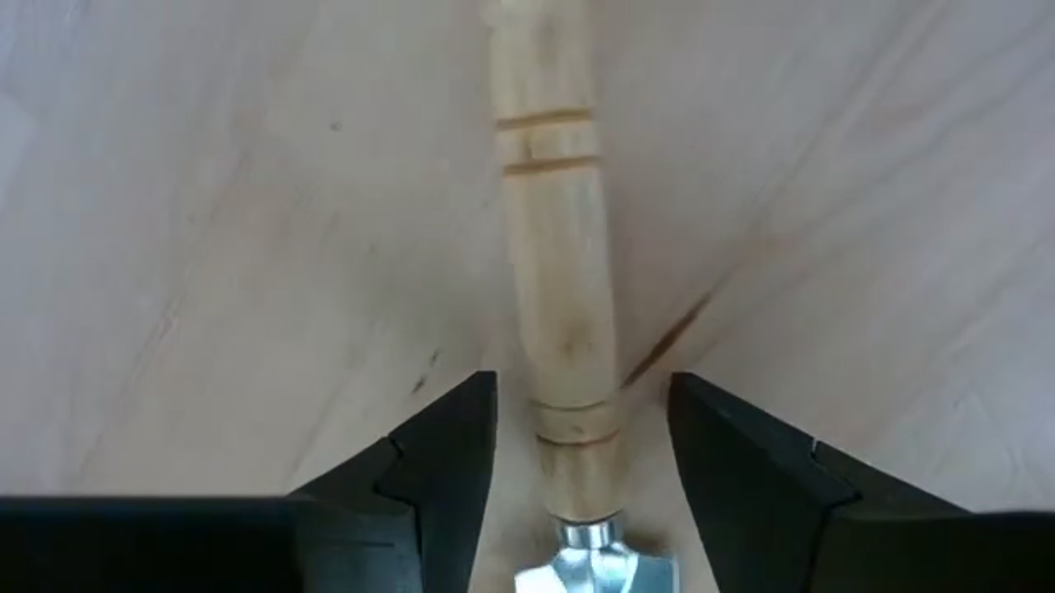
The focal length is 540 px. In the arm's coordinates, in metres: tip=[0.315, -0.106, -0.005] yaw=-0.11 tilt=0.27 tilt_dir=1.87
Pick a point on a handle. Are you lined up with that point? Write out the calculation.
Handle: at (557, 297)
Going straight down, the gripper lands at: (581, 394)
Offset right in the image ≈ -0.004 m
Offset up in the image ≈ 0.021 m
Image right, in the arm's axes = (cos(yaw), sin(yaw)) = (cos(-0.11), sin(-0.11)) = (0.994, -0.110)
Image up, in the arm's axes = (-sin(yaw), cos(yaw)) = (0.110, 0.994)
Move = offset right × image right + offset up × image up = -0.004 × (0.994, -0.110) + 0.021 × (0.110, 0.994) = (-0.002, 0.021) m
Target = tip + move = (0.315, -0.106) + (-0.002, 0.021) = (0.313, -0.085) m
Distance to move = √((-0.002)² + 0.021²) = 0.021 m
Lined up (within 0.02 m)? 0.021 ≥ 0.02, so no
